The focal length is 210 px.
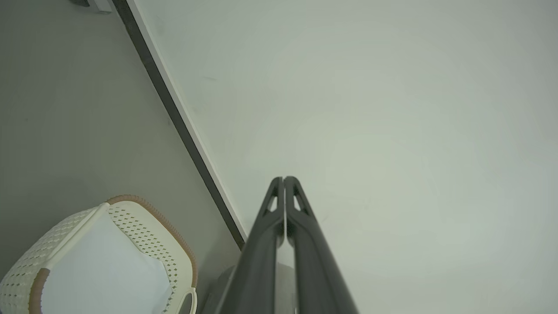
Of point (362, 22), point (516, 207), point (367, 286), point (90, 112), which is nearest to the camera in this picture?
point (90, 112)

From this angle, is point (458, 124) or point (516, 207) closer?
point (458, 124)

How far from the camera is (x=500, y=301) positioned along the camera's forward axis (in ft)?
3.306

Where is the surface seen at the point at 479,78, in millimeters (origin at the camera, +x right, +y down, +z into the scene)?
(562, -252, 568)

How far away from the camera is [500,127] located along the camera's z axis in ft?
2.033

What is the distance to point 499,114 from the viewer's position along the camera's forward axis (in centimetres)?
60.3

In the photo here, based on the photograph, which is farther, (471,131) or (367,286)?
(367,286)

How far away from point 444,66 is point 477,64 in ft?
0.284

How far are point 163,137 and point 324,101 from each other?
535 mm

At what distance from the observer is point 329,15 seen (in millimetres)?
553

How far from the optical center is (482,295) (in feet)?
3.299

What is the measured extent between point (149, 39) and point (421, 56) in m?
0.787

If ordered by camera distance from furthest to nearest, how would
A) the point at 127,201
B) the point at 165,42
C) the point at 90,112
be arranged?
the point at 165,42 > the point at 90,112 > the point at 127,201

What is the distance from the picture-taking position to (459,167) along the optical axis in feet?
2.312

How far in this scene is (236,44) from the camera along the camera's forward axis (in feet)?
2.002

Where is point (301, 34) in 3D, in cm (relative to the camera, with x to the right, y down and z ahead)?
(6.1, -37.1, 58.1)

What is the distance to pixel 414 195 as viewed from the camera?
0.781m

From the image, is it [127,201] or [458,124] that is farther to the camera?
[458,124]

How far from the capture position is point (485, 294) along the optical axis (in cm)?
99.6

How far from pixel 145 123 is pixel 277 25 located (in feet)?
1.569

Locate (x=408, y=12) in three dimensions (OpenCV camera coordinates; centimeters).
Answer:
(33.2, -40.0, 52.6)

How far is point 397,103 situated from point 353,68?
17.5 centimetres

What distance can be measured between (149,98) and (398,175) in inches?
34.54
